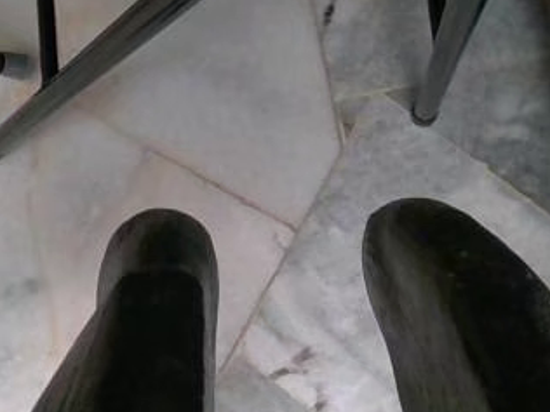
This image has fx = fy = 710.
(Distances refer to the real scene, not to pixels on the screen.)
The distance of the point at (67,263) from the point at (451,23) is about 40.4 centimetres.
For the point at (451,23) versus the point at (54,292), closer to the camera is the point at (451,23).
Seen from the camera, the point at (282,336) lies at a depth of 68.0 centimetres.
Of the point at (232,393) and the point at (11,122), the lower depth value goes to the point at (11,122).
